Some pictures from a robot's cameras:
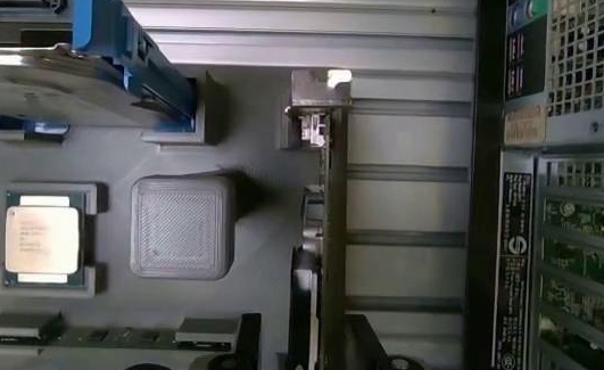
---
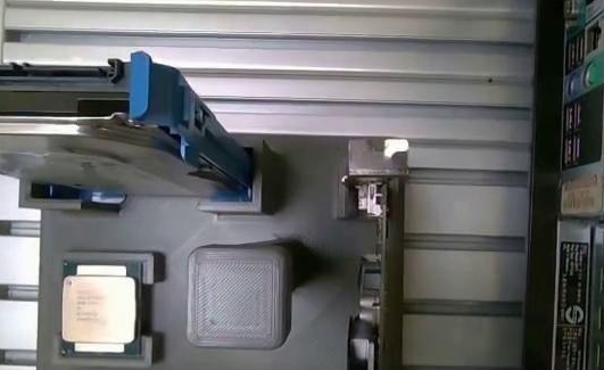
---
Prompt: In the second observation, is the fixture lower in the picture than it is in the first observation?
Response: Yes.

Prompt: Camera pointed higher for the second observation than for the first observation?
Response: Yes.

